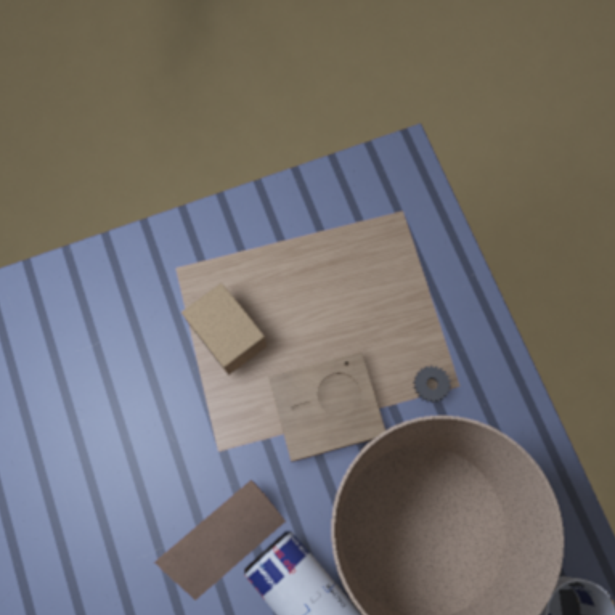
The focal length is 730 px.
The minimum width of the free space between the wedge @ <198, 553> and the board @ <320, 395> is 0.045 m.
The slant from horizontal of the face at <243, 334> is 0°.
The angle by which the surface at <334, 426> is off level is 0°.
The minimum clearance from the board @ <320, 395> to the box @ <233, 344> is 0.032 m.
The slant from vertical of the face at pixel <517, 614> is 3°.
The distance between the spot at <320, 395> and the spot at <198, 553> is 0.216 m.
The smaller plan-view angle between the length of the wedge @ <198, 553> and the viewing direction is 51°.
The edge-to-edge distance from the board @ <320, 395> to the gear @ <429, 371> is 0.047 m.
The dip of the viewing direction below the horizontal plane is 74°.
